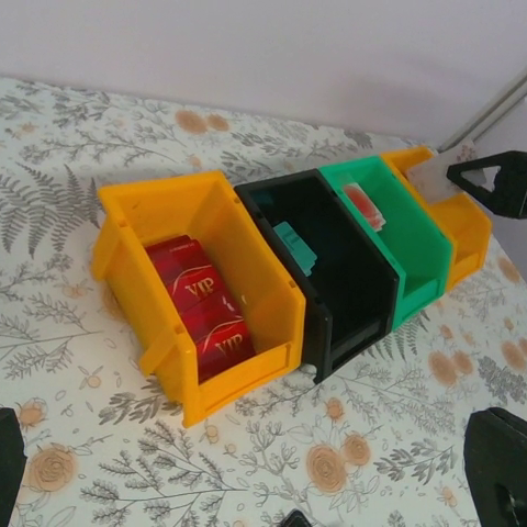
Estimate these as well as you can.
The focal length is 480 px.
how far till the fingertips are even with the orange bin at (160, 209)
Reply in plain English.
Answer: 0.313 meters or so.
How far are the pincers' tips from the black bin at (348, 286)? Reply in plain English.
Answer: 0.416 meters.
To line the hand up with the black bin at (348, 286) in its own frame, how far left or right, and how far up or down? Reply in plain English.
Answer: It's 0.110 meters right and 0.160 meters down.
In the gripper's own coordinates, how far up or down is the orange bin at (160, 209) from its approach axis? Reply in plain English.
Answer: The gripper should go 0.058 meters down.
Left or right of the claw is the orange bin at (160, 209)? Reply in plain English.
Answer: Left!
